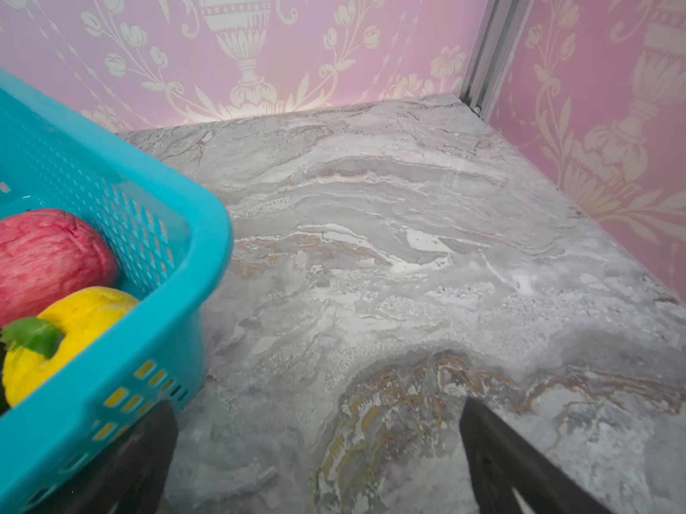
(1) From the wrist camera, does the basket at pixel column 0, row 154 show up left or right of the gripper?
Solution: left
(2) After going 10 in forward, am I still short of the basket? (Y/N)
Solution: N
